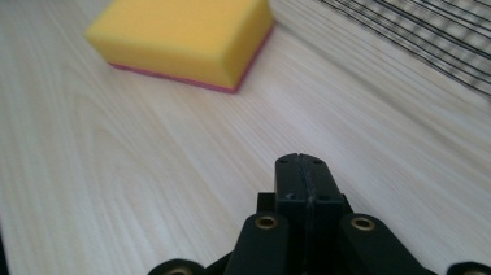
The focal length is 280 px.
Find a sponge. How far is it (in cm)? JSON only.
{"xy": [190, 42], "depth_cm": 16.6}
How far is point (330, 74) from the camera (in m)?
0.175
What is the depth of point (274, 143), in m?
0.158
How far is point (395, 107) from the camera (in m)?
0.156
